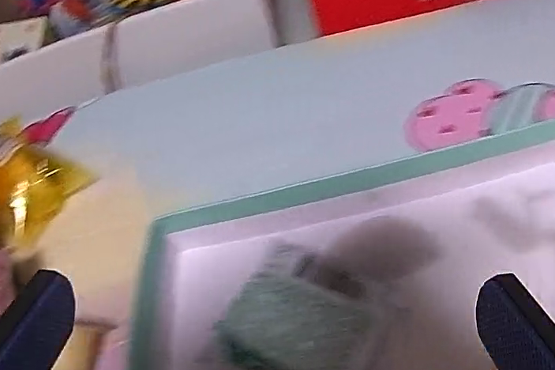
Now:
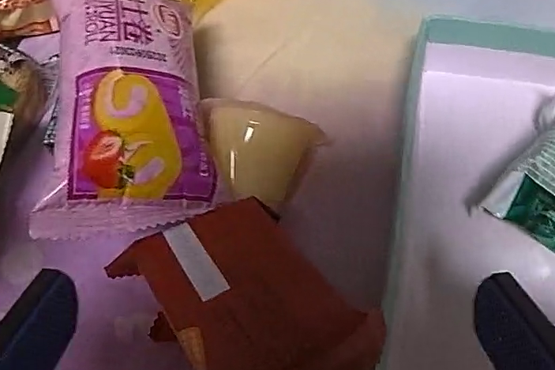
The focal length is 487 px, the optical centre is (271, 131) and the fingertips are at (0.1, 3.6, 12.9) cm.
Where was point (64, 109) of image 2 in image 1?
out of view
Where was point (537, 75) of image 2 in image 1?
[261, 229]
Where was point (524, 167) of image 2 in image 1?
[218, 325]
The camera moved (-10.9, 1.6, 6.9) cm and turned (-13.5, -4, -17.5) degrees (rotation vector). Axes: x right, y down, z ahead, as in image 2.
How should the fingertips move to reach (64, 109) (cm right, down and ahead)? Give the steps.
Same point in image 1: out of view, so can't triangulate
Depth ≈ 14.0 cm
Right of the camera ≈ -6.3 cm
Down from the camera ≈ -0.7 cm
Offset = (right, down, depth) − fingertips = (-6.3, -0.7, 14.0) − (0.1, 3.6, 12.9) = (-6.4, -4.3, 1.1) cm
Between the fingers? no
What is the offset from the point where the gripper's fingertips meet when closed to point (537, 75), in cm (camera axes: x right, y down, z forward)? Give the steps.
Same point in image 1: (261, 229)
Lens distortion: too large to triangulate
Depth ≈ 18.9 cm
Right of the camera ≈ 11.6 cm
Down from the camera ≈ -2.4 cm
Offset = (right, down, depth) − fingertips = (11.6, -2.4, 18.9) − (0.1, 3.6, 12.9) = (11.5, -6.0, 6.0) cm
Between the fingers? no
